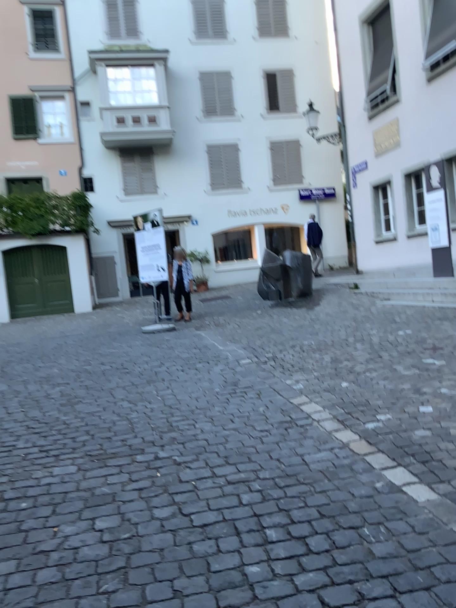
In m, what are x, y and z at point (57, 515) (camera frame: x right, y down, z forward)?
(-0.86, 1.11, 2.56)

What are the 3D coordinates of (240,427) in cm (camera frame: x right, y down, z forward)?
(9, 93, 362)

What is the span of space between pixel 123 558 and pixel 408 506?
1324 millimetres

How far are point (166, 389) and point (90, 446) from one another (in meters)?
1.37

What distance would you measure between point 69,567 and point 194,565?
0.54 metres

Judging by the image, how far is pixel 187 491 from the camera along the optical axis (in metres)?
2.70

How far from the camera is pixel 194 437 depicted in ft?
11.5

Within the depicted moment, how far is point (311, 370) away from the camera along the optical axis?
489 cm

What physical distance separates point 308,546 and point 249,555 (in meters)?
0.26

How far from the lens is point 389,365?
4664mm

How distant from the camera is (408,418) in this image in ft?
11.3

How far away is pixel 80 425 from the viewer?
3953mm

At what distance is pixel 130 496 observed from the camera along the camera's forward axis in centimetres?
270

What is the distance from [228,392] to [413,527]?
2476 mm

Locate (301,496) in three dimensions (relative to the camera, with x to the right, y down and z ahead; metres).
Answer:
(0.38, 1.01, 2.55)

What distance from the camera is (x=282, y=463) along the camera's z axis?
296cm

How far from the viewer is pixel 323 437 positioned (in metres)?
3.29
